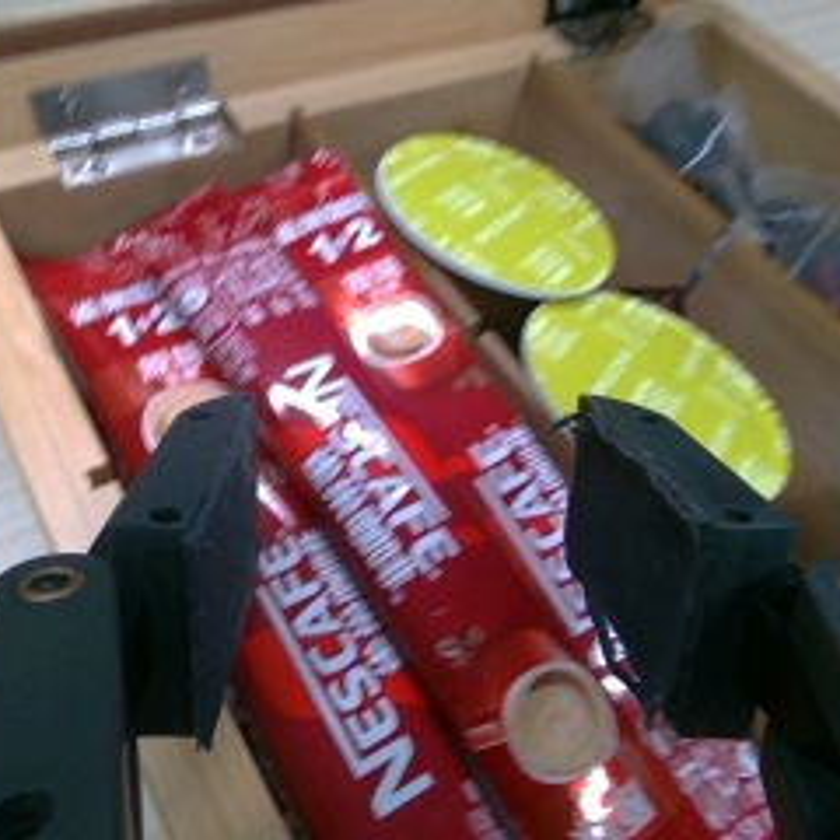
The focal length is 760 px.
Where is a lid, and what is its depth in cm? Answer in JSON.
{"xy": [607, 344], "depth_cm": 14.1}
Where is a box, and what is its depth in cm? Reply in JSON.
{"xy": [344, 75], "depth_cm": 17.8}
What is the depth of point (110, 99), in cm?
15.6
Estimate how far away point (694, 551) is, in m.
0.070
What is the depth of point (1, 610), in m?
0.063
